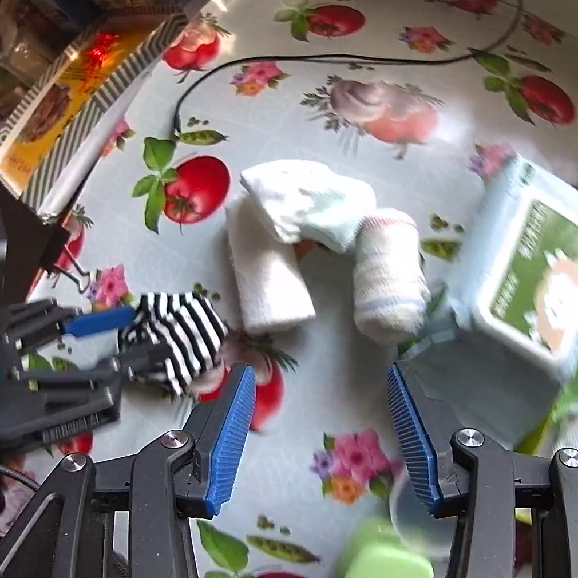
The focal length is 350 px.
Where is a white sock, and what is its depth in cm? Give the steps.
Position in the image: (301, 199)
Edges: (251, 194), (367, 214)
Size in pixels = sqrt((367 - 251)^2 + (214 - 194)^2) = 118 px
True size ≈ 7.3 cm
Depth = focal length * true size / size in pixels = 350 * 7.3 / 118 = 21.7 cm
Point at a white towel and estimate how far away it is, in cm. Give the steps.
Position in the image: (276, 300)
Edges: (234, 268), (295, 257)
Size in pixels = sqrt((295 - 234)^2 + (268 - 257)^2) = 62 px
True size ≈ 4.3 cm
Depth = focal length * true size / size in pixels = 350 * 4.3 / 62 = 24.3 cm
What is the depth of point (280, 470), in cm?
21.9
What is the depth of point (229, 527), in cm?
21.0
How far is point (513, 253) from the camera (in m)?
0.170
